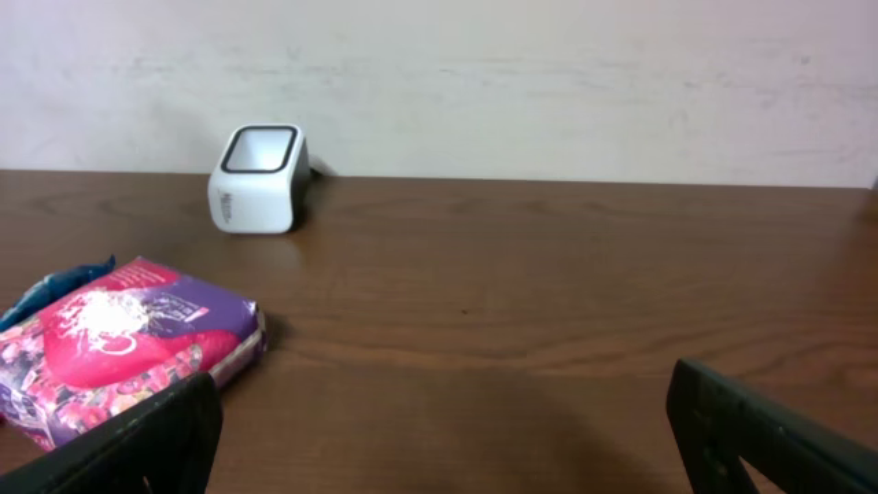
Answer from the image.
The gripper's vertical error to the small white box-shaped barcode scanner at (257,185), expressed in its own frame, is 6.4 centimeters down.
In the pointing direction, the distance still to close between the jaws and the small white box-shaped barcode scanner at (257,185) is 36.9 centimeters.
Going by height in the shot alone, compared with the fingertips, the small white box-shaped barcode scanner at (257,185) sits higher.
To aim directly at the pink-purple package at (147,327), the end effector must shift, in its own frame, down.
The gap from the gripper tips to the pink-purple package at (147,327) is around 24.4 centimeters.
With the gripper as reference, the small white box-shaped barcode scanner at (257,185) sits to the left.
